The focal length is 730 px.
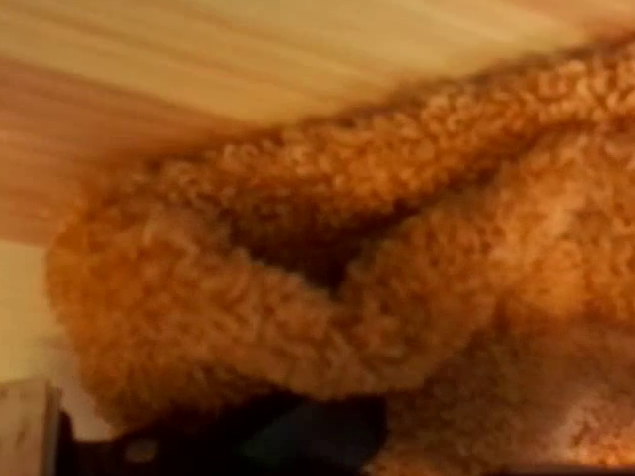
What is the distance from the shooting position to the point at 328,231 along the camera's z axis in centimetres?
11.8

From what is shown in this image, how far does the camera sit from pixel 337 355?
109 millimetres

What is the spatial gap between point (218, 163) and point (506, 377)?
6.1 centimetres

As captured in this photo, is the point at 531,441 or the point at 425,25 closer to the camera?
the point at 425,25

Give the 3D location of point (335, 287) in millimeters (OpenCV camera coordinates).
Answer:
(3, 8, 118)

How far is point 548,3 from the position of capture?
0.105 meters

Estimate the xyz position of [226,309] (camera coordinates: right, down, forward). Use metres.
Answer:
(-0.013, 0.010, 0.108)

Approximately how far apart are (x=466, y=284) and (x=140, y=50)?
0.058 m

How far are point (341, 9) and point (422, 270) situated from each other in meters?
0.040

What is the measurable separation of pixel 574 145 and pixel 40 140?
79mm

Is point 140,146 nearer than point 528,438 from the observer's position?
Yes

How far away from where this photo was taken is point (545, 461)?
0.449 ft

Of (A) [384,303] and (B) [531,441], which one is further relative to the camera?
(B) [531,441]

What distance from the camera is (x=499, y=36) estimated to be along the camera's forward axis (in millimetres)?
107

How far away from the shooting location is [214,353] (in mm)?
111

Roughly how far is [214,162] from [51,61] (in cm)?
2.6

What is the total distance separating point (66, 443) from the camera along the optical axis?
0.102 meters

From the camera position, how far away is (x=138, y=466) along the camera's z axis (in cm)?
9.8

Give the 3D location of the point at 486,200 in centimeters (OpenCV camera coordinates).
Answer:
(2.6, -0.6, 10.9)

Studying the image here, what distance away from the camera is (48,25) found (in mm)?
101
